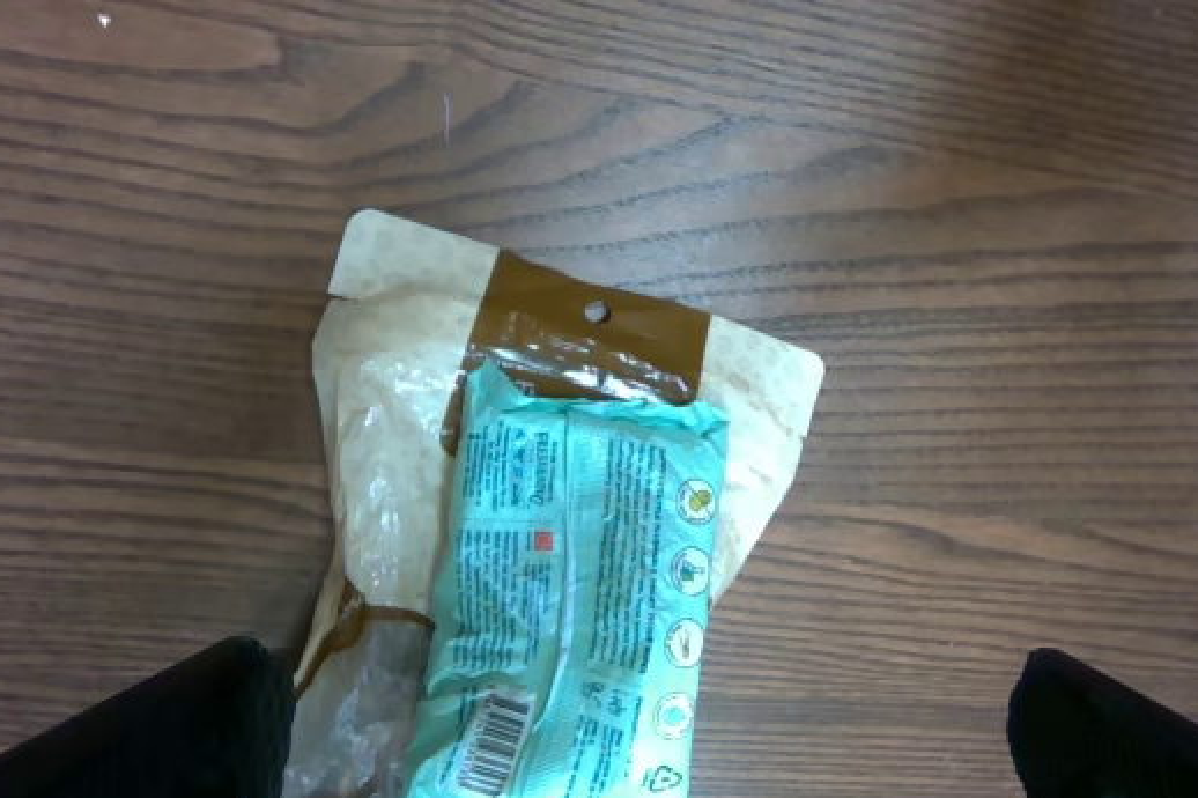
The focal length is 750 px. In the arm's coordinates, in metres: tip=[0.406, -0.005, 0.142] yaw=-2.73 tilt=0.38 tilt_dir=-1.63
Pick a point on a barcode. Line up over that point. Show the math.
Barcode: at (496, 732)
Spot straight below the gripper: (565, 496)
Error right in the image ~ -0.019 m
Error up in the image ~ -0.061 m
Image right, in the arm's axes = (cos(yaw), sin(yaw)) = (cos(-2.73), sin(-2.73)) = (-0.916, -0.400)
Image up, in the arm's axes = (-sin(yaw), cos(yaw)) = (0.400, -0.916)
Move = error right * image right + error up * image up = -0.019 * (-0.916, -0.400) + (-0.061) * (0.400, -0.916) = (-0.007, 0.063) m
Target = tip + move = (0.406, -0.005) + (-0.007, 0.063) = (0.399, 0.058) m
Length of the move = sqrt((-0.007)**2 + 0.063**2) = 0.063 m
Lined up already (within 0.02 m)? 0.063 >= 0.02, so no
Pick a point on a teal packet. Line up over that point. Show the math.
Teal packet: at (553, 739)
Spot straight below the gripper: (565, 496)
Error right in the image ~ -0.004 m
Error up in the image ~ -0.064 m
Image right, in the arm's axes = (cos(yaw), sin(yaw)) = (cos(-2.73), sin(-2.73)) = (-0.916, -0.400)
Image up, in the arm's axes = (-sin(yaw), cos(yaw)) = (0.400, -0.916)
Move = error right * image right + error up * image up = -0.004 * (-0.916, -0.400) + (-0.064) * (0.400, -0.916) = (-0.022, 0.060) m
Target = tip + move = (0.406, -0.005) + (-0.022, 0.060) = (0.384, 0.055) m
Length of the move = sqrt((-0.022)**2 + 0.060**2) = 0.064 m
Lined up already (within 0.02 m)? 0.064 >= 0.02, so no
